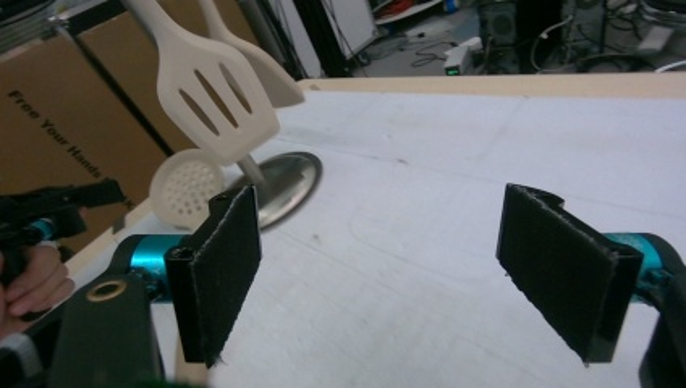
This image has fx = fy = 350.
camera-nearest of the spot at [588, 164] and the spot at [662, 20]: the spot at [588, 164]
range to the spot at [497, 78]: 43.8 centimeters
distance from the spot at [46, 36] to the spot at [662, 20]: 253.1 centimeters
